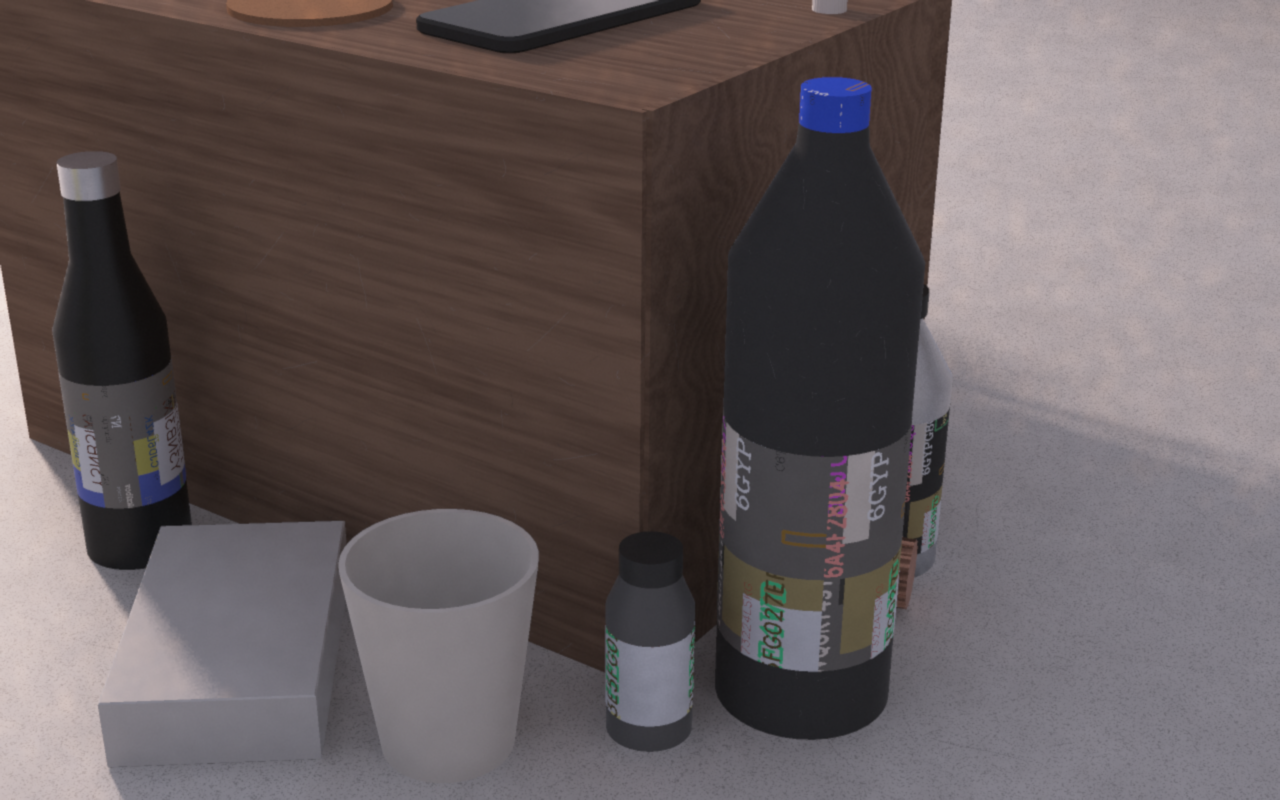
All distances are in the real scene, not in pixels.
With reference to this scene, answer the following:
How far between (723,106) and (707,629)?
28.6 centimetres

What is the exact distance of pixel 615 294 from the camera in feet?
2.569

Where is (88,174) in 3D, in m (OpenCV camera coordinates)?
(-0.283, -0.116, 0.880)

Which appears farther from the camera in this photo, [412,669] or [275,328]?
[275,328]

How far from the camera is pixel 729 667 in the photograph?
0.838 metres

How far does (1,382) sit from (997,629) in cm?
70.1

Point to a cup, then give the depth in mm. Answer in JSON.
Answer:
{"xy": [445, 655], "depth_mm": 755}

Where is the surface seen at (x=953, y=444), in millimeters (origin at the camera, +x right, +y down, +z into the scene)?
(204, 29, 1111)

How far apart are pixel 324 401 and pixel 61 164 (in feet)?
0.598

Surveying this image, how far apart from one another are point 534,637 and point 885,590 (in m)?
0.196

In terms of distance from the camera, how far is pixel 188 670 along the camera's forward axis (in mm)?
814

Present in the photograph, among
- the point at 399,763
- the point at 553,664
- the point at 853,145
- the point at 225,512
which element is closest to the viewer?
the point at 853,145

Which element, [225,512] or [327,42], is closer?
[327,42]

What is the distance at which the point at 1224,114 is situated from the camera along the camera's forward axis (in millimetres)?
1792

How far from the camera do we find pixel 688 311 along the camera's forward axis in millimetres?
809

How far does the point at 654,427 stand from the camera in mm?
810

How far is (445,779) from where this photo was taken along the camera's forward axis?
0.797 meters

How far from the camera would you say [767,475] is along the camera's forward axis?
2.541 ft

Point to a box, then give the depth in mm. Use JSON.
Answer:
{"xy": [228, 647], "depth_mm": 831}
